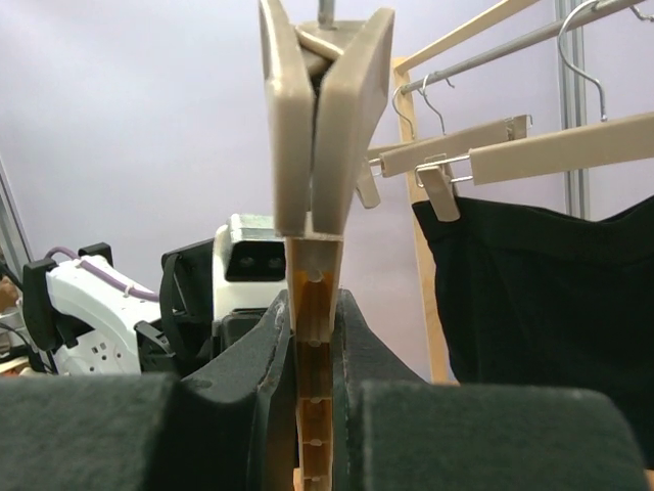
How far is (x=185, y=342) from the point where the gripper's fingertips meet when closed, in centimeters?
22.7

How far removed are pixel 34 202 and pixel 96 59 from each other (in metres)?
0.26

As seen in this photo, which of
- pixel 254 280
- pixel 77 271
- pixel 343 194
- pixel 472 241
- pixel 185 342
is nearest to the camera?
pixel 343 194

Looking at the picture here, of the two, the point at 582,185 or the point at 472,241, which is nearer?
the point at 472,241

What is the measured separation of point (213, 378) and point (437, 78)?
1.698 feet

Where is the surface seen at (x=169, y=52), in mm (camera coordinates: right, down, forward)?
(-257, -315, 717)

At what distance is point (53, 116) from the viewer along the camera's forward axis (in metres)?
0.73

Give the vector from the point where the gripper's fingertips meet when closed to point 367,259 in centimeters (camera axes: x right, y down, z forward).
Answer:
(8.0, 0.8, 68.8)

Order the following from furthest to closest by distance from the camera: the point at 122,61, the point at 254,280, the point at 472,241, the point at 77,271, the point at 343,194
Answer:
the point at 122,61 → the point at 77,271 → the point at 472,241 → the point at 254,280 → the point at 343,194

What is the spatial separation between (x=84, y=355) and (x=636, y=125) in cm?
58.0

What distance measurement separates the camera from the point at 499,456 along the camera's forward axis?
0.03m

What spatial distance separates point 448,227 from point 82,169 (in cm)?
65.2

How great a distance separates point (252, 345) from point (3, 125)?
0.85 meters

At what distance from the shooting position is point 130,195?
766 mm

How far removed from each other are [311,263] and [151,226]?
752 mm

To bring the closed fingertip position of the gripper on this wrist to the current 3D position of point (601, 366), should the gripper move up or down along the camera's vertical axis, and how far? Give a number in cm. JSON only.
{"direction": "down", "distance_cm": 7.0}

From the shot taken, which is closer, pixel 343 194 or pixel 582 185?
pixel 343 194

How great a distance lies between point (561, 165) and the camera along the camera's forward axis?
0.30 m

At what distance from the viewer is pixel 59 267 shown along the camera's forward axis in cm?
48.9

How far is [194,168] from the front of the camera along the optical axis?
30.02 inches

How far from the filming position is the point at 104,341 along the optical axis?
53.2cm

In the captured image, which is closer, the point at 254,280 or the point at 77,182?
the point at 254,280

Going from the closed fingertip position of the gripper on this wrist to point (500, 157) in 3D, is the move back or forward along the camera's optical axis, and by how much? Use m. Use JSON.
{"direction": "forward", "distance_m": 0.171}

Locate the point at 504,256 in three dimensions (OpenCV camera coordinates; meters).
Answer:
(0.142, 0.009, 0.346)

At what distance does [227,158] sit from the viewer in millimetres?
762

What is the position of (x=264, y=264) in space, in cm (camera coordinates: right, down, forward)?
(-3.9, 1.2, 27.4)

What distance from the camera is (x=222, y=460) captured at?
5.3 centimetres
